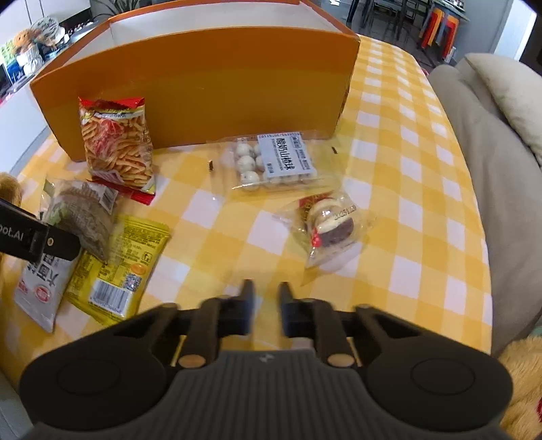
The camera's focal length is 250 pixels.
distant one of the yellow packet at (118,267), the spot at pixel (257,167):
spot at pixel (257,167)
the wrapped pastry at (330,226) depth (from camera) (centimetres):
16.4
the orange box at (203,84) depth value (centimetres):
17.4
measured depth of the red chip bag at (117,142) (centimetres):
15.9
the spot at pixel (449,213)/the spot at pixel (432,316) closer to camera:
spot at pixel (432,316)
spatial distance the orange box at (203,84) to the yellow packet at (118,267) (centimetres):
15.3
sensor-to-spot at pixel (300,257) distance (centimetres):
17.8
